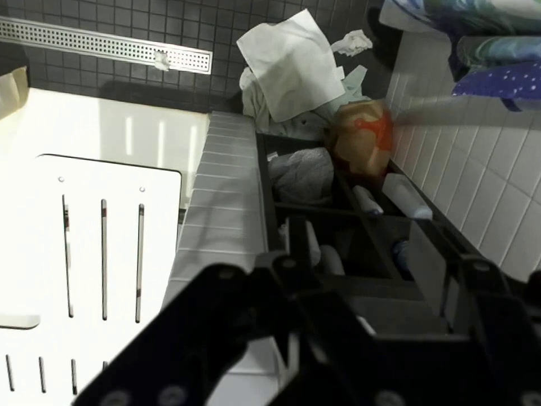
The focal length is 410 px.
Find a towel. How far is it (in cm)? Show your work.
Position in the image: (285, 51)
Endpoints: (274, 25), (313, 108)
Size in the image = √((313 − 274)² + (108 − 25)²) = 92 px
Actual size ≈ 29.9 cm
Depth = focal length × actual size ÷ size in the image = 410 × 29.9 ÷ 92 = 133.2 cm
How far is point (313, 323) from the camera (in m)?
0.090
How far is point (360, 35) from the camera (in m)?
1.388
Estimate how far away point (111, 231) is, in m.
1.065
